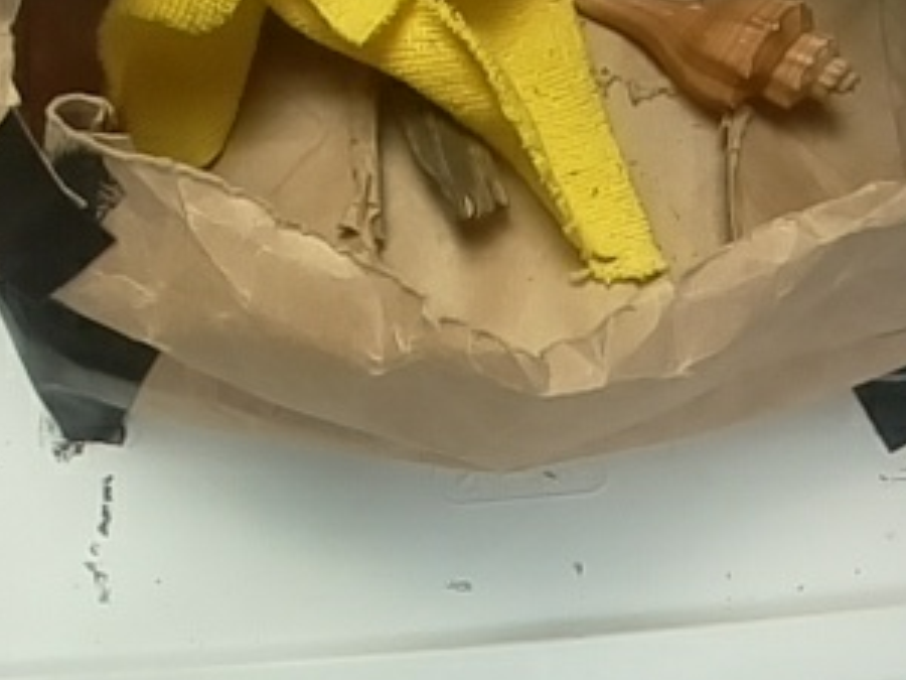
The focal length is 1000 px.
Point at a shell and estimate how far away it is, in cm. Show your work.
Position in the image: (744, 49)
Endpoints: (712, 109), (717, 1)
Apparent size = sqrt((717 - 712)^2 + (109 - 1)^2) = 108 px
Physical size ≈ 2.9 cm
Distance = focal length * physical size / apparent size = 1000 * 2.9 / 108 = 26.9 cm
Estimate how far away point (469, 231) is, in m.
0.29
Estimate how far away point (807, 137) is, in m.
0.28
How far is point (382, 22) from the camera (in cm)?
24.6
